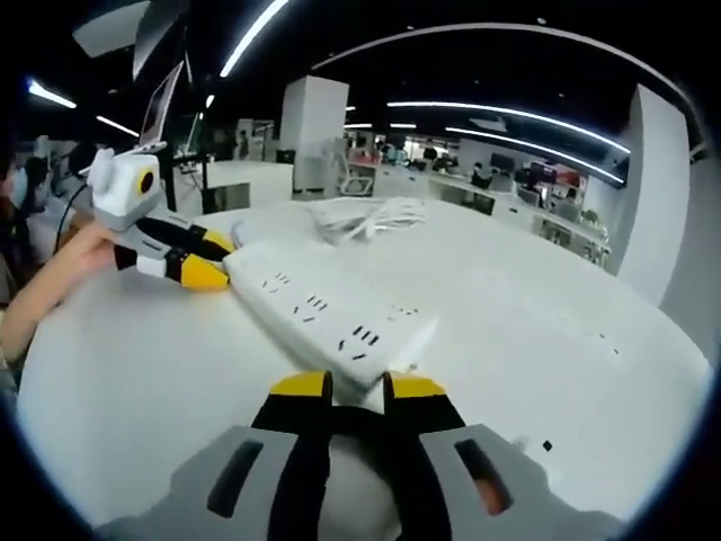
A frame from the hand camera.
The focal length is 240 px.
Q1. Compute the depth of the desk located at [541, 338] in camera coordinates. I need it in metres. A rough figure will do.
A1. About 0.20 metres.

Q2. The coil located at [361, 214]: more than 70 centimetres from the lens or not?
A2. Nope.

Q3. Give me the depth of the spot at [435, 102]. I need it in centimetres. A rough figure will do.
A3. About 375 centimetres.

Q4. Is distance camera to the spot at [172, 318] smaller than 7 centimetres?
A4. Nope.

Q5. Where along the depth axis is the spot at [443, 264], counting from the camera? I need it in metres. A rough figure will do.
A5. About 0.34 metres.

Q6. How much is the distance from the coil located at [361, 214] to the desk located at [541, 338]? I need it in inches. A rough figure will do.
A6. About 13 inches.

